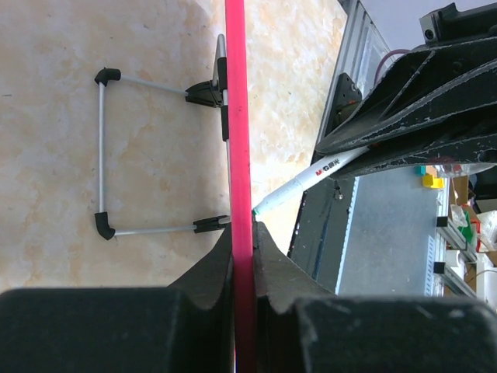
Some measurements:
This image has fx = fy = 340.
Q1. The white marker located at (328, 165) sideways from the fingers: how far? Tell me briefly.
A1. 4.6 cm right, roughly.

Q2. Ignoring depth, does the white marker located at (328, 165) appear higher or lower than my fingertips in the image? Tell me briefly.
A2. In the image, the white marker located at (328, 165) appears higher than the fingertips.

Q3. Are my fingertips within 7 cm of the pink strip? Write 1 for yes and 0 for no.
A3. 1

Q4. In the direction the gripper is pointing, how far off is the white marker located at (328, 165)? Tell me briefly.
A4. Still 4.7 cm.

